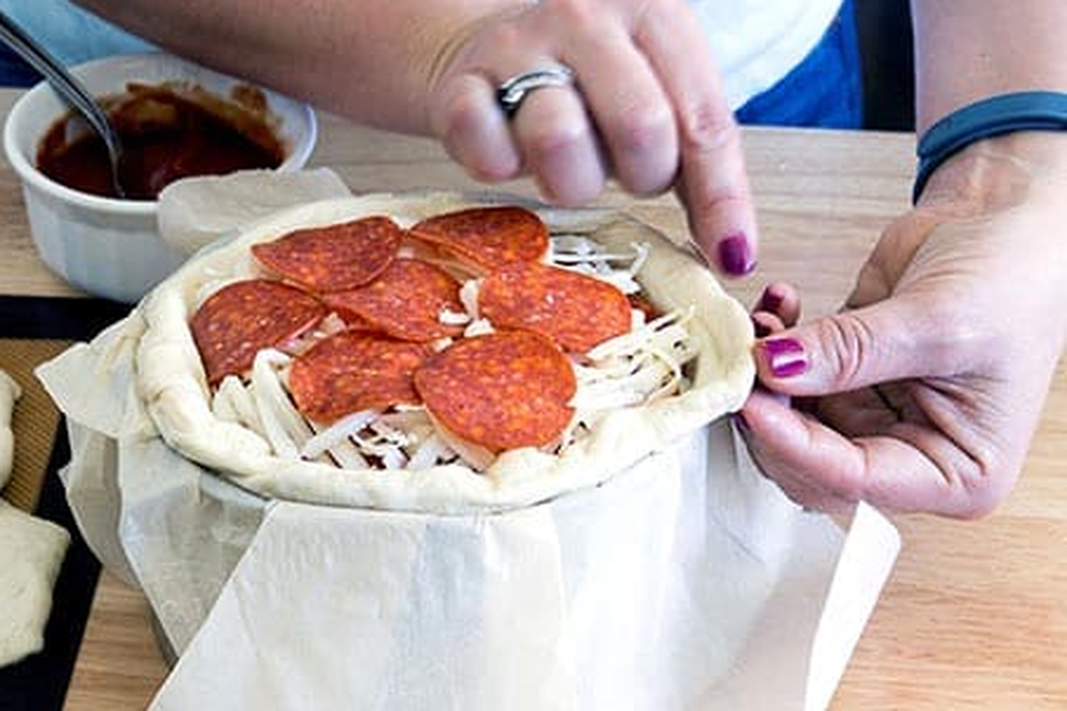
Judging by eye, the small white ramekin seen at column 109, row 222 is 0.829 metres from the camera.
In this image, the depth of the silver ring seen at column 528, row 85 is roughly 0.721 metres.
The range from the camera to the raw pizza dough seen at column 436, row 486 is 0.646 metres.
Along the camera's viewing axis, the pepperoni slice seen at column 500, row 389 is 0.670 metres out.
Seen from the camera, of the spot at pixel column 441, row 566 and the spot at pixel column 368, row 52 the further one is the spot at pixel column 368, row 52.
